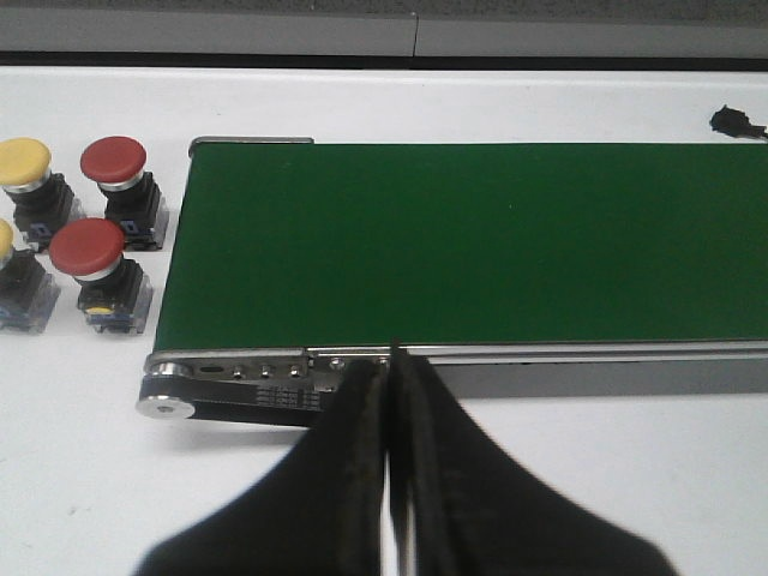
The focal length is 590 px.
Is the red button at (x=113, y=159) narrow enough to fit between fingers with a 2 cm opening? Answer yes or no. no
How far should the red button at (x=113, y=159) move left/right, up/down and forward/back, in the camera's frame, to reach where the yellow button at (x=25, y=156) is? [centimetres] 5.3 cm left, 0.1 cm up, 0.1 cm back
